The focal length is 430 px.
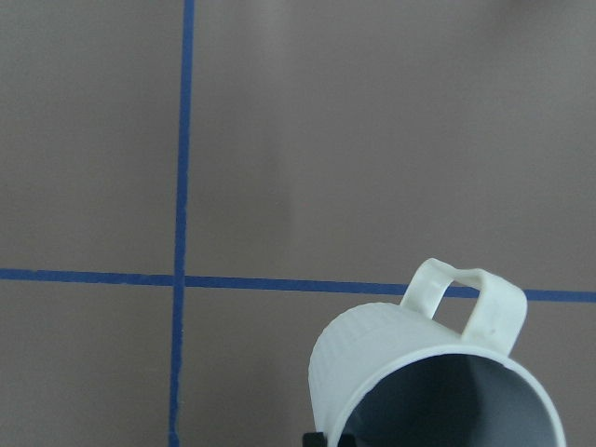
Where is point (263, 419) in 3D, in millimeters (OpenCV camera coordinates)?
(-32, 176, 393)

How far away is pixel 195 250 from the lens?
1.313ft

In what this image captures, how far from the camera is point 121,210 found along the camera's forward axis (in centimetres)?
40.1

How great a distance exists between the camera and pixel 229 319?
397 mm

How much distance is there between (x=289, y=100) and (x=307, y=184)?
0.268ft

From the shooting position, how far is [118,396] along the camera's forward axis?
15.53 inches

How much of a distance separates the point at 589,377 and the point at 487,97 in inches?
10.86

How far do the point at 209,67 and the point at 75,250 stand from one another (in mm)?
211

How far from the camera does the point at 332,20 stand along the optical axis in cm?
40.9

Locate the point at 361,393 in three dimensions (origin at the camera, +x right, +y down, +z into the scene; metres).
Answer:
(0.022, 0.058, 0.149)

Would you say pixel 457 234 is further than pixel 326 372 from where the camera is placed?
Yes

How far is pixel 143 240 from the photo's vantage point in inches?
15.76

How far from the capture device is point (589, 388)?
0.40 meters

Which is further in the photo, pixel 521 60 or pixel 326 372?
pixel 521 60

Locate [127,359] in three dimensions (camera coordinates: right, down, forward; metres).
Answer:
(-0.157, 0.122, 0.396)

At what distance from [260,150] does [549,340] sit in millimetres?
319

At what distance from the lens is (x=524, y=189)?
15.87 inches

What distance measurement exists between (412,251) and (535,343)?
141mm

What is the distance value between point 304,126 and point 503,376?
0.920 ft

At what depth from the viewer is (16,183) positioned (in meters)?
0.40
